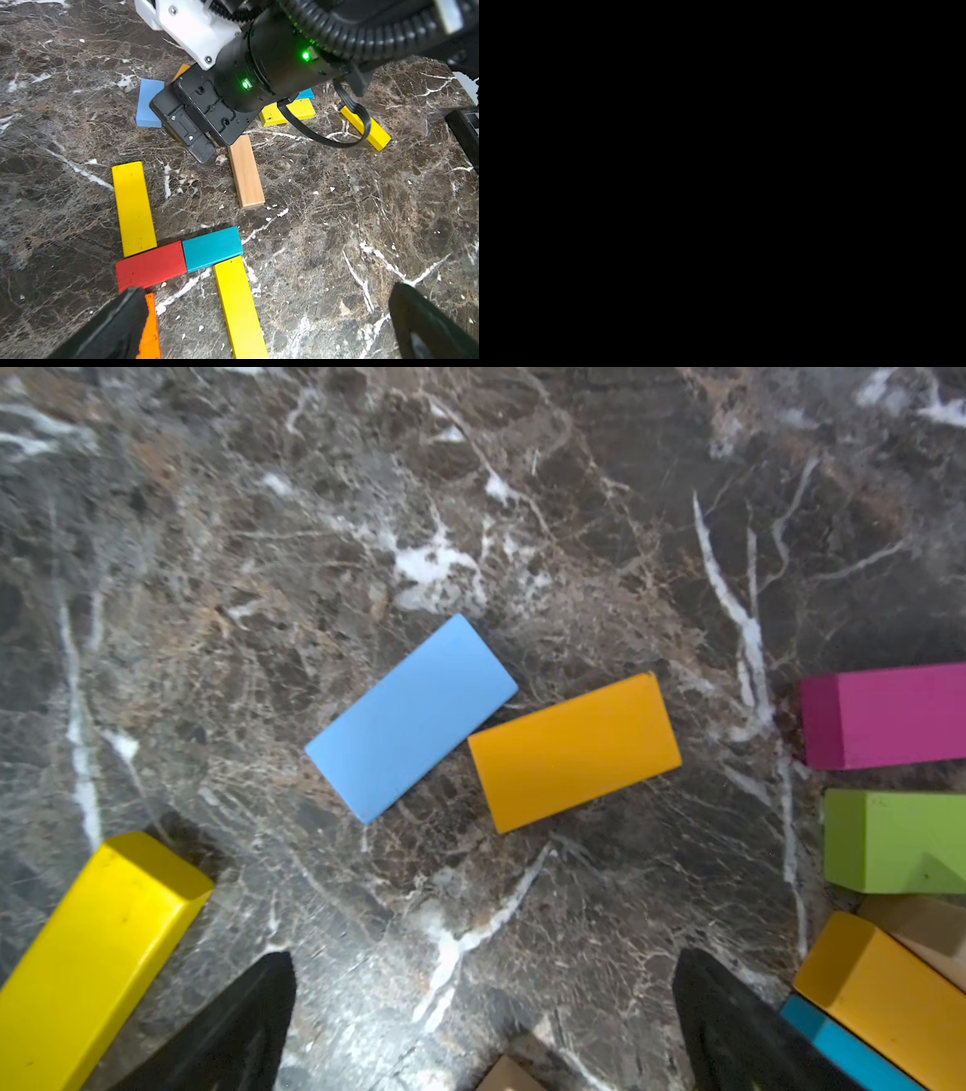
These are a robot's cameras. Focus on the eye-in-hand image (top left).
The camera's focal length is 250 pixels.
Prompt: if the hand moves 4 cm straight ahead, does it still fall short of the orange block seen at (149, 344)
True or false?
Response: true

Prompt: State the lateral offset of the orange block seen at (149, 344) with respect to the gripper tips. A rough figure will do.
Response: left: 10 cm

